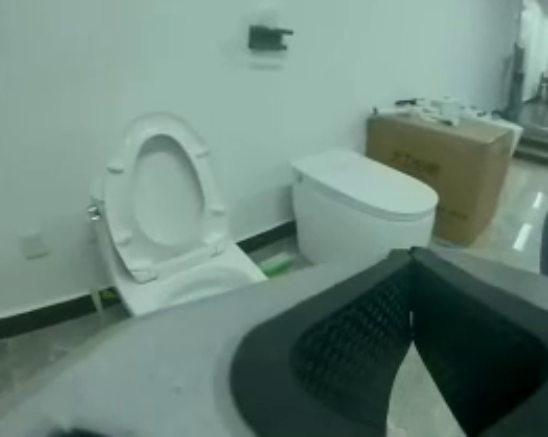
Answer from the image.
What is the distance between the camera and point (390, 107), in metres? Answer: around 1.925 m
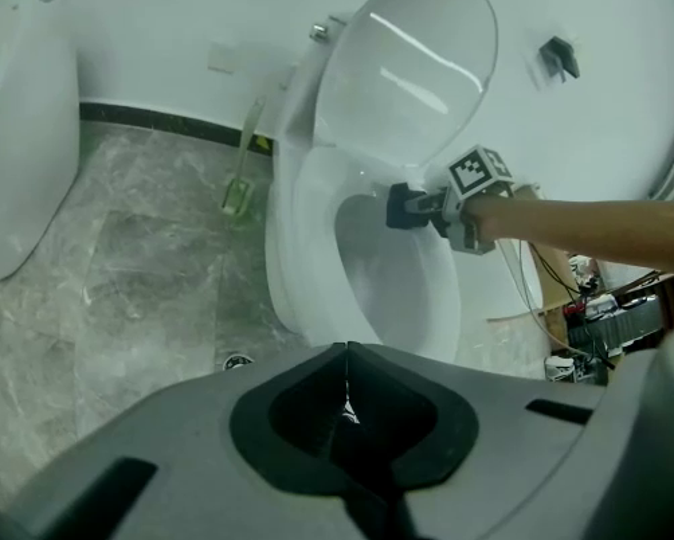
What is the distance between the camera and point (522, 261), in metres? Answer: around 0.642 m
